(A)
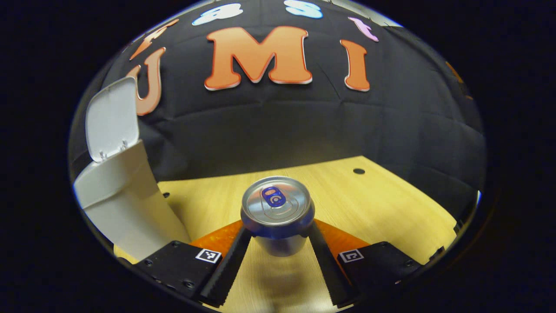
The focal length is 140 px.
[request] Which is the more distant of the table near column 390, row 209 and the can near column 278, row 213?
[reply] table
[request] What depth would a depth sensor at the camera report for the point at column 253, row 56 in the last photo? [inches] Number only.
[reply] 13.3
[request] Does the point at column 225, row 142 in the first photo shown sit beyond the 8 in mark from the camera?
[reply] Yes.
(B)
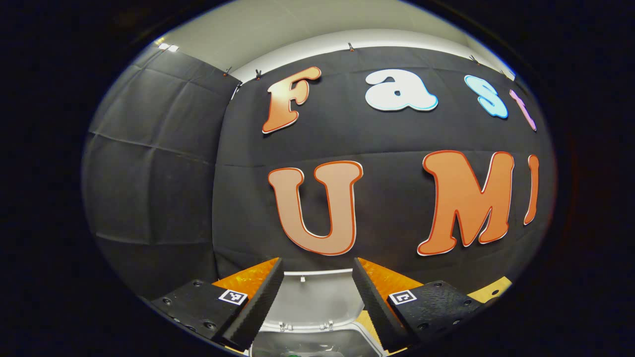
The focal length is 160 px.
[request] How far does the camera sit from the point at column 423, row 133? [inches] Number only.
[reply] 14.4
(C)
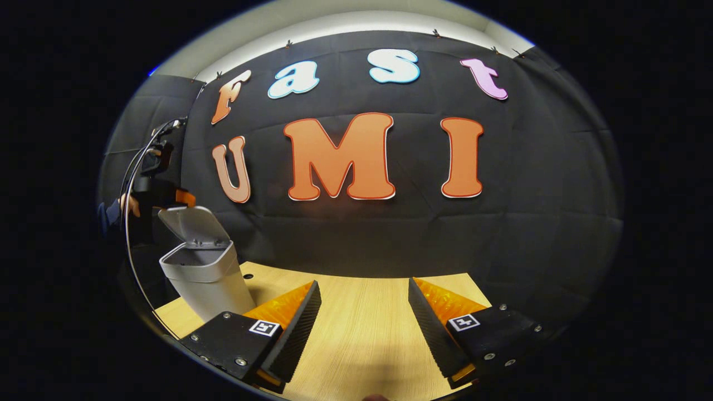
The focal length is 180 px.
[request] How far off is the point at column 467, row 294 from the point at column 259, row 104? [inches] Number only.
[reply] 45.4
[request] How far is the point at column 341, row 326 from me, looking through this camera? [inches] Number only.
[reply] 15.7
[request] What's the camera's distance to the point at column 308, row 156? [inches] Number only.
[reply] 21.5
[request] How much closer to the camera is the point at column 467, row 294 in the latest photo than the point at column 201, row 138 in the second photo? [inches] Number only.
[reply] 3.9
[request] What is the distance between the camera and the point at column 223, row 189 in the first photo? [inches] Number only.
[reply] 19.6
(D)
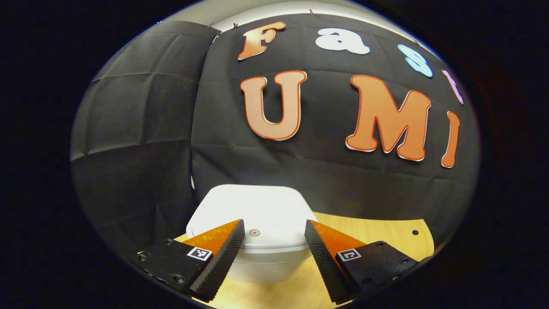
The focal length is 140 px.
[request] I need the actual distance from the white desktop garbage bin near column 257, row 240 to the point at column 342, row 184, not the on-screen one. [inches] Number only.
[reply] 19.4
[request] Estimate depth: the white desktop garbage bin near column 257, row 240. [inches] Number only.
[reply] 6.0
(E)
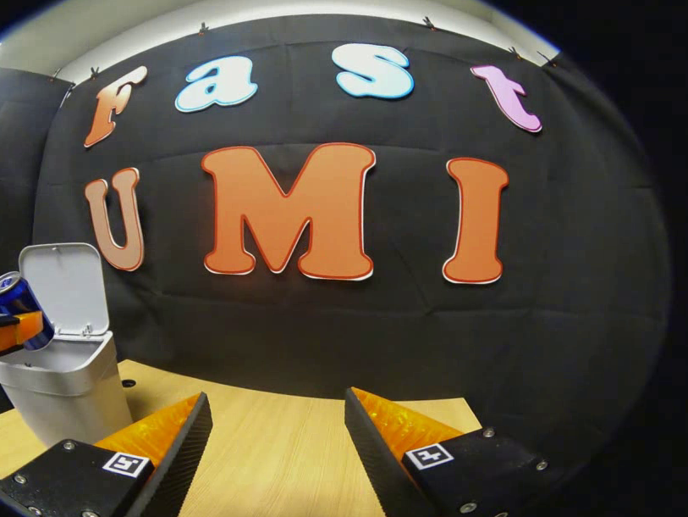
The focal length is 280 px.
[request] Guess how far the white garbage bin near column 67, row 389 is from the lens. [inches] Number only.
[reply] 6.4
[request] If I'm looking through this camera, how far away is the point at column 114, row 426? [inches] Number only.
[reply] 9.2
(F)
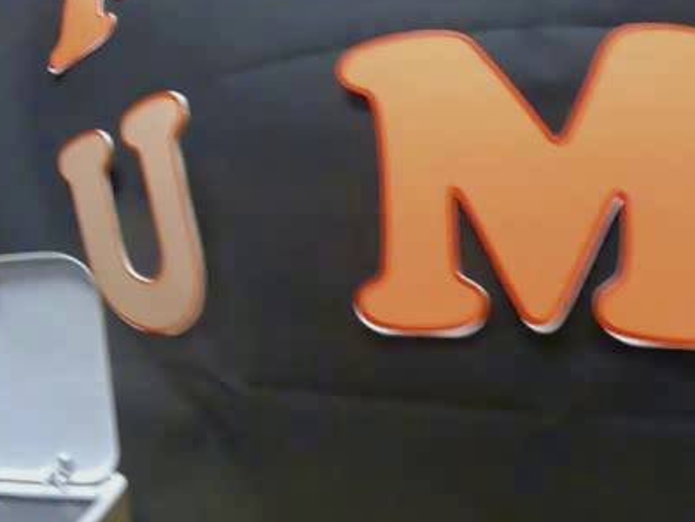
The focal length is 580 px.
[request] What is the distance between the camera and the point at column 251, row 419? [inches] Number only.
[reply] 23.3
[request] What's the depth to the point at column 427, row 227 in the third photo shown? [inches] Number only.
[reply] 22.0
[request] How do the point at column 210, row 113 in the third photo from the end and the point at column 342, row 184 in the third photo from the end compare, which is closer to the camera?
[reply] point at column 342, row 184 in the third photo from the end
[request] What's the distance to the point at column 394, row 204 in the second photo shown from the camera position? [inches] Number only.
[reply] 15.2
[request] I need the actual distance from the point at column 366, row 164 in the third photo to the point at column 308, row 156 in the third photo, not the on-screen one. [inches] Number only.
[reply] 7.7
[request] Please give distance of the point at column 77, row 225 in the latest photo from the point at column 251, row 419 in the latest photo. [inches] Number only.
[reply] 15.4
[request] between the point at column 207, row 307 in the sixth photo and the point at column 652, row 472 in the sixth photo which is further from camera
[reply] point at column 207, row 307 in the sixth photo
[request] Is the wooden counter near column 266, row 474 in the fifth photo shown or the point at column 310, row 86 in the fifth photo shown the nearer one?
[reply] wooden counter near column 266, row 474 in the fifth photo shown
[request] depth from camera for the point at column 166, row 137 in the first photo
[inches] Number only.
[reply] 17.4
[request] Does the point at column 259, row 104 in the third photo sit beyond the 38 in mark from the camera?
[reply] No.
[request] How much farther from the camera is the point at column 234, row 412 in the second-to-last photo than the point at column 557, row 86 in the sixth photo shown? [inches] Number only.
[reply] 2.6
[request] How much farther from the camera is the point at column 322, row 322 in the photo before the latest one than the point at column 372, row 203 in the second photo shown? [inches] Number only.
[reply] 6.1
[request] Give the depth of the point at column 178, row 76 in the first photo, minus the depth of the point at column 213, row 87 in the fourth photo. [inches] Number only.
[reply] -12.4
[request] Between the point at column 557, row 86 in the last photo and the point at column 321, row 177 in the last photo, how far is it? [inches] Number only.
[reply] 9.6
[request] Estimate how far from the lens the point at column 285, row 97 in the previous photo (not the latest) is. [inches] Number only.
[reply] 20.0
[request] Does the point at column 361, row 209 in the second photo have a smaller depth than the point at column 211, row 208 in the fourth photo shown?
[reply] No.
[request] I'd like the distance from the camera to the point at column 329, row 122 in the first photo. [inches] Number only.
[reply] 20.2
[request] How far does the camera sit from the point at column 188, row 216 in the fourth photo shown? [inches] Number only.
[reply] 28.6
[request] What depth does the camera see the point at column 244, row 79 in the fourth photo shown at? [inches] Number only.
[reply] 23.0
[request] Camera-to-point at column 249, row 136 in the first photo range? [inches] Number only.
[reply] 19.9
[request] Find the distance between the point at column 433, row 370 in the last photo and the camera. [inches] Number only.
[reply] 19.6
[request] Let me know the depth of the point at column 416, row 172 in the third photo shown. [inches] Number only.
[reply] 20.3
